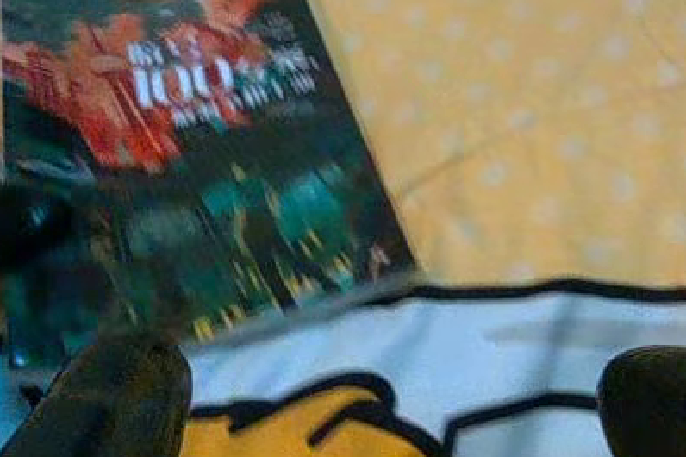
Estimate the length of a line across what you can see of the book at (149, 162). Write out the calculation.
Real size ≈ 13.7 cm
Opposite edges: (0, 168), (369, 154)
Size in pixels = sqrt((369 - 0)^2 + (168 - 154)^2) = 369 px
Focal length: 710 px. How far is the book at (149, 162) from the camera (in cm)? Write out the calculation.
Distance from the camera = focal length * real size / size in pixels = 710 * 13.7 / 369 = 26.4 cm
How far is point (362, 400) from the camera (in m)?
0.228
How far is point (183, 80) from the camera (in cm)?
30.4
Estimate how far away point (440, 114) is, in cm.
27.9
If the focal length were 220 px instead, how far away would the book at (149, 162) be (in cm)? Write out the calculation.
Distance from the camera = focal length * real size / size in pixels = 220 * 13.7 / 369 = 8.2 cm
